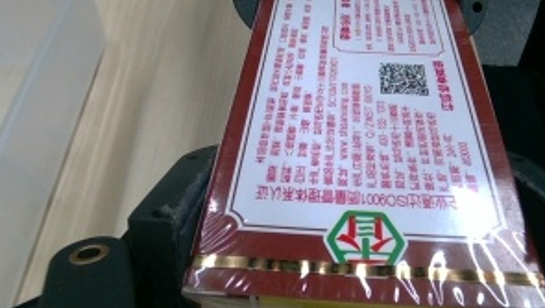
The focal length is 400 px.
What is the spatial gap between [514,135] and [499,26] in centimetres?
95.7

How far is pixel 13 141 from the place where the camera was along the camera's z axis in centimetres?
14.7

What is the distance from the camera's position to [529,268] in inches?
2.46

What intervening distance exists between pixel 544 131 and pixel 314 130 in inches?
11.15

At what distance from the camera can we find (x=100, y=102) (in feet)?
0.70

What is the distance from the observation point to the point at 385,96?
8.7cm

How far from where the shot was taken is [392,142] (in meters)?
0.08

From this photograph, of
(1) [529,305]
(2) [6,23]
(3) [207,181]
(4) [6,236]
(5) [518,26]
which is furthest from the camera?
(5) [518,26]

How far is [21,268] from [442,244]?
6.29 inches

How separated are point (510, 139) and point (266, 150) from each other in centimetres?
27.2

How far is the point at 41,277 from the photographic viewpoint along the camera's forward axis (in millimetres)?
171

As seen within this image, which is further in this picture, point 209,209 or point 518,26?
point 518,26

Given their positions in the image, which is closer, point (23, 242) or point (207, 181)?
point (207, 181)

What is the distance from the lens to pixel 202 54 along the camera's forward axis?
0.23m

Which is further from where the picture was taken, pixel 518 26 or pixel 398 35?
pixel 518 26

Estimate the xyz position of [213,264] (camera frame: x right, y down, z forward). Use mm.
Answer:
(-10, 18, 68)

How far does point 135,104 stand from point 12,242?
86 mm

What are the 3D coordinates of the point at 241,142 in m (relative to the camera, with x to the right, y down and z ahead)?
(-0.006, -0.002, 0.082)

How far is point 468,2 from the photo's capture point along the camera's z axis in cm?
10.0

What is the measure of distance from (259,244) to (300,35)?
5.5 cm

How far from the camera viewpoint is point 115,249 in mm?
68

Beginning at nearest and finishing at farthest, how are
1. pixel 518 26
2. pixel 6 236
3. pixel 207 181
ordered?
pixel 207 181, pixel 6 236, pixel 518 26

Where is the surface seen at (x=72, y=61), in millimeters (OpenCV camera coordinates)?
(-90, -42, 191)
